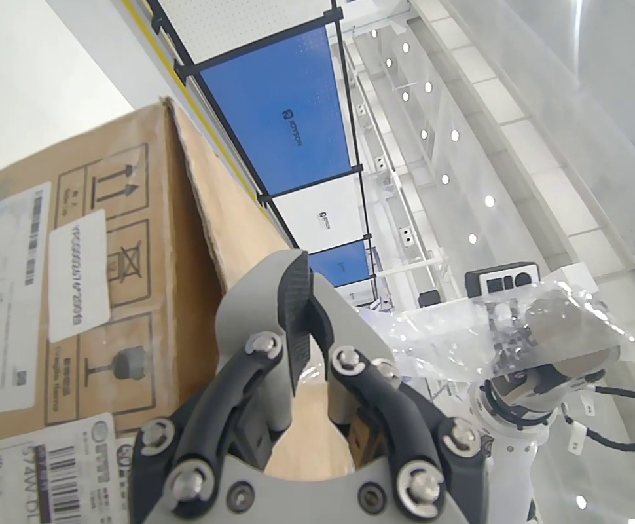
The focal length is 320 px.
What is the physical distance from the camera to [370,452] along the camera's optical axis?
0.077 metres

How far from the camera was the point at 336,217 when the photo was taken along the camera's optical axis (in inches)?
146.04

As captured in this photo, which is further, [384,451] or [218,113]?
[218,113]

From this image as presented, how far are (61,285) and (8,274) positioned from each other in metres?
0.033

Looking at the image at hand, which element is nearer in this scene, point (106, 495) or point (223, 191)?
point (106, 495)

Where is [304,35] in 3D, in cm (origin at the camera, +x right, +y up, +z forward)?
(-8.6, 148.8, 207.0)

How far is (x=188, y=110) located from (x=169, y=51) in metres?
0.387

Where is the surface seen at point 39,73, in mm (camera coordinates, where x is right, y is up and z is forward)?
(-243, 166, 256)

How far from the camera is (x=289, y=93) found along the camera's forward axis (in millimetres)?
2423

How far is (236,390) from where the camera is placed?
0.246ft

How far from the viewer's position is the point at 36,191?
5.38 inches

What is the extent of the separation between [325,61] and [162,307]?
258.0 centimetres

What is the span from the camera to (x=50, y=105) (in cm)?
26.0

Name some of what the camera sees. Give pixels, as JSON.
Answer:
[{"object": "bag", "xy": [541, 331]}]

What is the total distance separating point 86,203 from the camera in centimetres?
12.8

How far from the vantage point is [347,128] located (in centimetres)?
276.8

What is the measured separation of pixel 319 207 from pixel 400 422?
351.0cm

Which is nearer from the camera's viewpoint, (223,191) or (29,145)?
(223,191)
